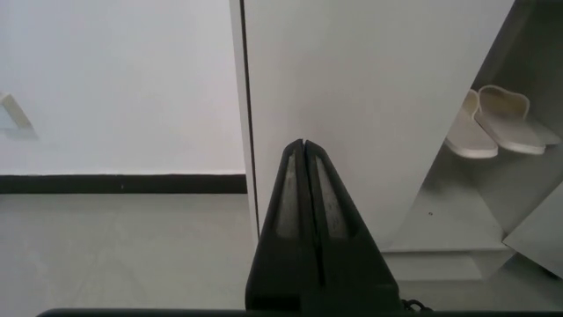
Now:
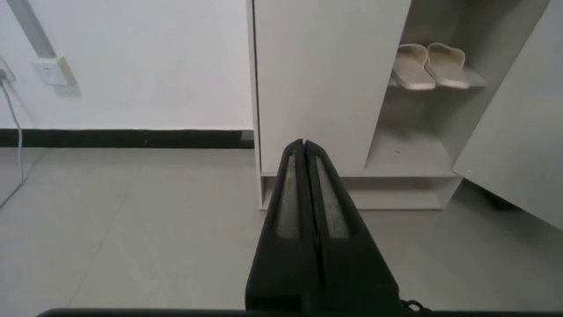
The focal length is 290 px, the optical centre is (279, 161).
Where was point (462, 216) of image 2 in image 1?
[509, 290]
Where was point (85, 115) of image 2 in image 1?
[46, 159]
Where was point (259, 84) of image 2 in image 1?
[254, 161]
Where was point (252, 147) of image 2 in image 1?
[246, 190]
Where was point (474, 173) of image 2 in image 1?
[537, 253]
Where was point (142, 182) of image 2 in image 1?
[115, 243]
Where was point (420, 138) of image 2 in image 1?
[455, 193]
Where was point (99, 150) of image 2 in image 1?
[66, 197]
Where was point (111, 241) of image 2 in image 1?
out of view
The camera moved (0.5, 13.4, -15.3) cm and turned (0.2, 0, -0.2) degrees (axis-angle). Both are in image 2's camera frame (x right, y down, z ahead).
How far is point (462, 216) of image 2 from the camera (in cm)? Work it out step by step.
In image 1: (509, 290)
Lens distortion: small
With the camera's turn undone = (509, 290) rotated by (-0.2, 0, 0.2) degrees = (509, 292)
Disparity in y = 292 - 216 = 76 px
Pixels from centre = 292 - 161 = 131 px
Depth = (focal length × move down - pixels from centre × move ahead) / disparity = (290 × 13.4 - 131 × (-15.3)) / 76 = (3886 - (-2004.3)) / 76 = 5890.3 / 76 = 77.5 cm
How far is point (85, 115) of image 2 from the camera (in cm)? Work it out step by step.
In image 1: (46, 159)
Lens distortion: small
With the camera's turn undone = (46, 159) rotated by (-0.2, 0, 0.2) degrees = (46, 159)
Disparity in y = 159 - 115 = 44 px
Pixels from centre = 159 - 161 = -2 px
Depth = (focal length × move down - pixels from centre × move ahead) / disparity = (290 × 13.4 - (-2) × (-15.3)) / 44 = (3886 - 30.6) / 44 = 3855.4 / 44 = 87.6 cm
